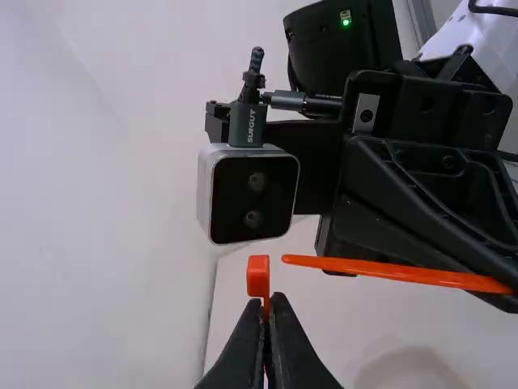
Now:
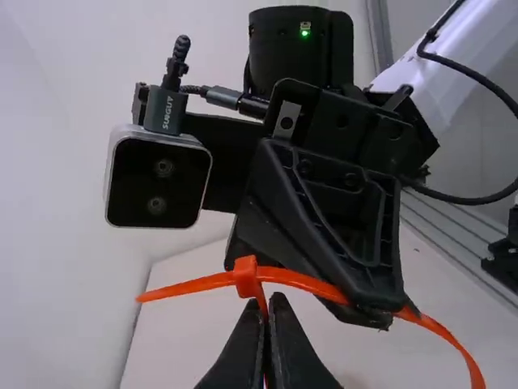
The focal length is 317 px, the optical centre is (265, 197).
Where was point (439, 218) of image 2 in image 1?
hidden
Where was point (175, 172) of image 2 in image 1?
moved
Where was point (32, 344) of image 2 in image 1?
[129, 333]
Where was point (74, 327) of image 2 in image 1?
[159, 318]
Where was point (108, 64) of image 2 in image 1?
[156, 80]
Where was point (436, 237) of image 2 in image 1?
hidden
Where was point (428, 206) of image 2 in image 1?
hidden
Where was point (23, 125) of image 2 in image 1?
[94, 146]
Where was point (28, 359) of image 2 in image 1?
[128, 345]
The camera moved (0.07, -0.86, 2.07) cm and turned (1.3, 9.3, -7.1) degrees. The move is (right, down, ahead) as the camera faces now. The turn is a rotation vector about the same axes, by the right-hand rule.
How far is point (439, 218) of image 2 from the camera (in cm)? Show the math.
Match in image 1: hidden, so can't triangulate
Estimated depth: about 69.6 cm
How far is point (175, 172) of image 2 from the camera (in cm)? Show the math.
Match in image 1: it moved, so can't triangulate
Estimated depth: about 13.8 cm
